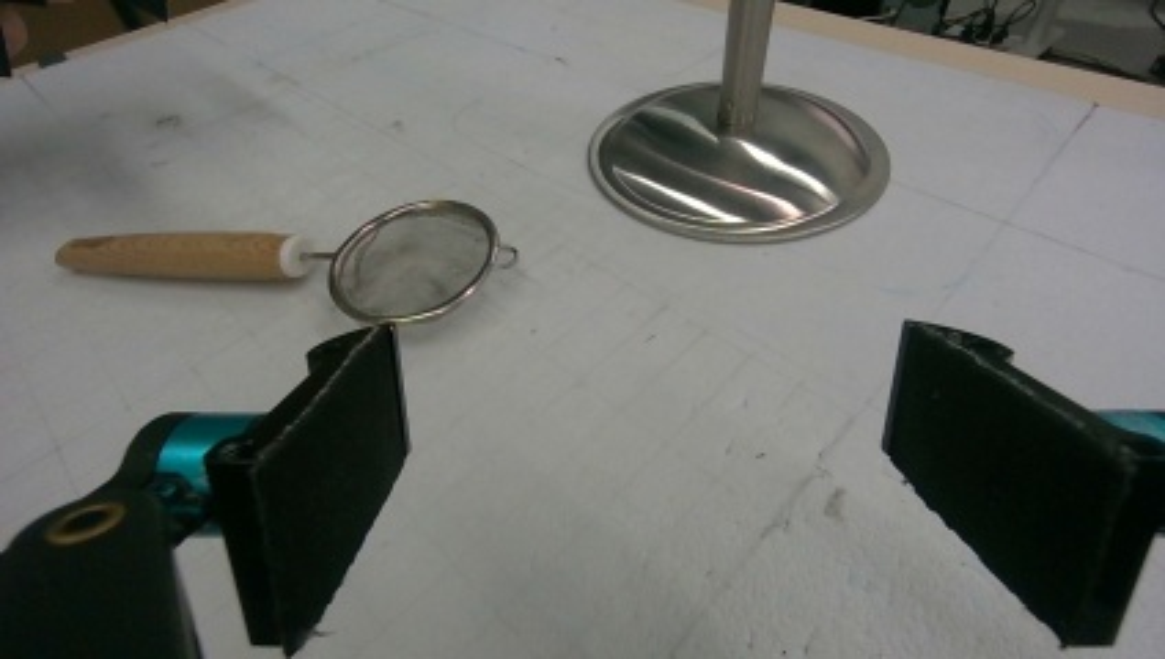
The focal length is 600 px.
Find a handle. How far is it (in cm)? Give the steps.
Location: (229, 253)
Endpoints: (182, 234), (182, 278)
Apparent span = 278 − 234 = 44 px
Physical span ≈ 1.9 cm
Distance = focal length × physical span ÷ apparent span = 600 × 1.9 ÷ 44 = 25.9 cm
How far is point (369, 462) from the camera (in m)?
0.085
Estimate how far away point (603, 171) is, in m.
0.296
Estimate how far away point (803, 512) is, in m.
0.171
